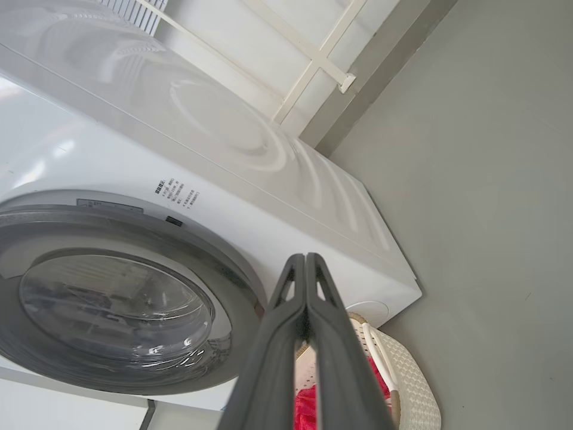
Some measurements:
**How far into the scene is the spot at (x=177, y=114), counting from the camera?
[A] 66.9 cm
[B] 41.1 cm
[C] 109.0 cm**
[B] 41.1 cm

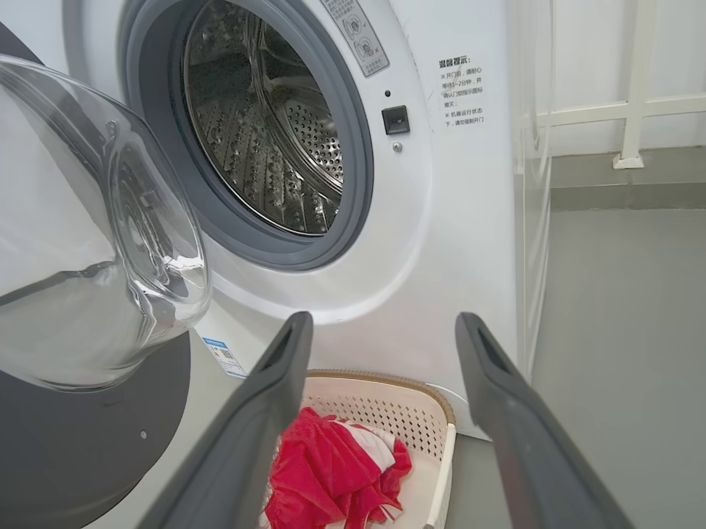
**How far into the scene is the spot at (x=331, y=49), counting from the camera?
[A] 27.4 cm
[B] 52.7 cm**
[A] 27.4 cm

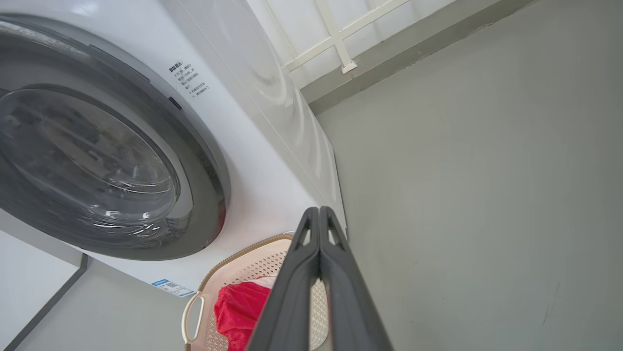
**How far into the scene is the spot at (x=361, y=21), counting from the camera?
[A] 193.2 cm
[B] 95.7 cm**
[B] 95.7 cm

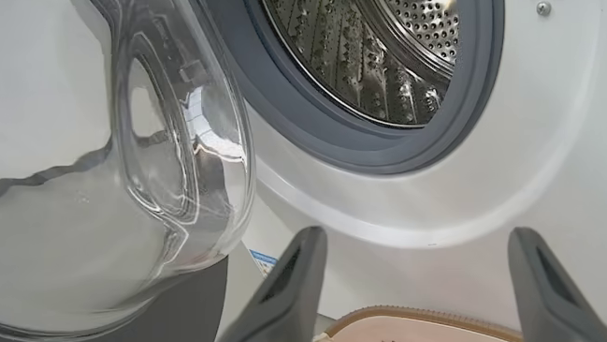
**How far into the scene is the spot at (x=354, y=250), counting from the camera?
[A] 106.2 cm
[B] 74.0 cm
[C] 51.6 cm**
[C] 51.6 cm

